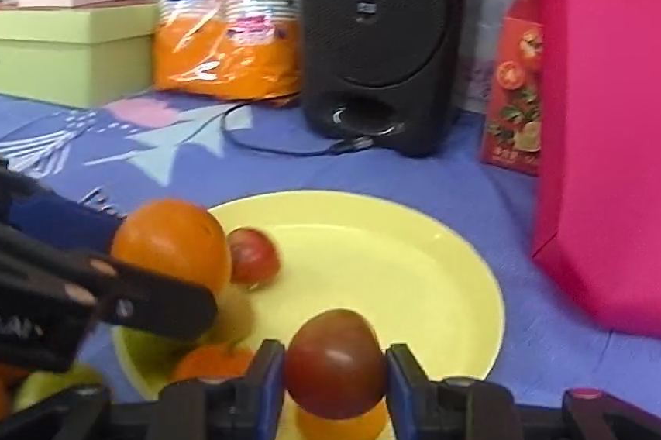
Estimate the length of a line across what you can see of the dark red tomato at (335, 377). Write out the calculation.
True size ≈ 2.6 cm
Edge pixels: (335, 309), (335, 419)
Size in pixels = 419 − 309 = 110 px
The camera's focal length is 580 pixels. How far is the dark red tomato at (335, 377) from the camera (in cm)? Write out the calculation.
Depth = focal length × true size / size in pixels = 580 × 2.6 / 110 = 13.7 cm
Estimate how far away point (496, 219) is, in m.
0.35
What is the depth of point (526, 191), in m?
0.38
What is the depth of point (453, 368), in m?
0.25
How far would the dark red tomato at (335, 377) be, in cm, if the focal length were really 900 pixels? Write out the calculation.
Depth = focal length × true size / size in pixels = 900 × 2.6 / 110 = 21.3 cm
